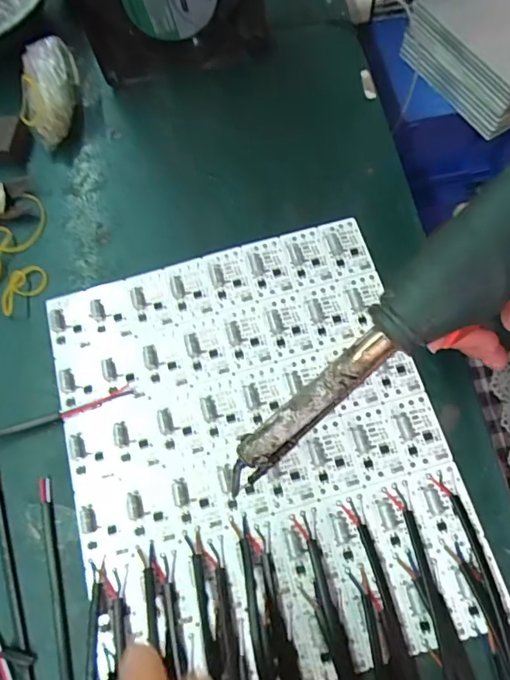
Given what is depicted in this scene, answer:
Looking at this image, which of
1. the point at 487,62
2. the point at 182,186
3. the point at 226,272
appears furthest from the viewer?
the point at 487,62

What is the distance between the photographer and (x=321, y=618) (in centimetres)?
24.1

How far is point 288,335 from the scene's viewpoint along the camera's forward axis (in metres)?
0.291

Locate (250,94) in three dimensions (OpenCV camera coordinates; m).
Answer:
(-0.003, -0.177, 0.357)

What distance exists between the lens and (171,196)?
0.333m

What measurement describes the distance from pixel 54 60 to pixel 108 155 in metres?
0.073

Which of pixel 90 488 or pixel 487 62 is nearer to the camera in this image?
pixel 90 488

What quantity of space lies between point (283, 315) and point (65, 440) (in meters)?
0.143

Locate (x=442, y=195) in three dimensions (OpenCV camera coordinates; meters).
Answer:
(0.357, -0.276, 0.941)

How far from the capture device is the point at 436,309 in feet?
0.633

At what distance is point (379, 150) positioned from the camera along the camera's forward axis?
1.125 feet

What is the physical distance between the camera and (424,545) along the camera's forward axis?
0.823ft

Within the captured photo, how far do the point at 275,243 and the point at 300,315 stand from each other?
0.169 ft

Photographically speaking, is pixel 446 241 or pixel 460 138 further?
pixel 460 138

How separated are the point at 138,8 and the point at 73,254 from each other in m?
0.164

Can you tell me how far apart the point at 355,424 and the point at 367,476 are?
0.028 meters

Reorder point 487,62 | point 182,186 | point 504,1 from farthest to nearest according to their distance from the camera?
point 504,1 → point 487,62 → point 182,186

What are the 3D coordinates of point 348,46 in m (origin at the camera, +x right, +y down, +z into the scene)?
(0.069, -0.217, 0.364)

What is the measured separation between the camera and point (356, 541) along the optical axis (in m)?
0.252

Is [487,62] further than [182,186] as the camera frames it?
Yes

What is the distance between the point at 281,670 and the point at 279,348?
0.162 meters

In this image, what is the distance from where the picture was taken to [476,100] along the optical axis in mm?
699

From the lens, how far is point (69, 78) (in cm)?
33.9
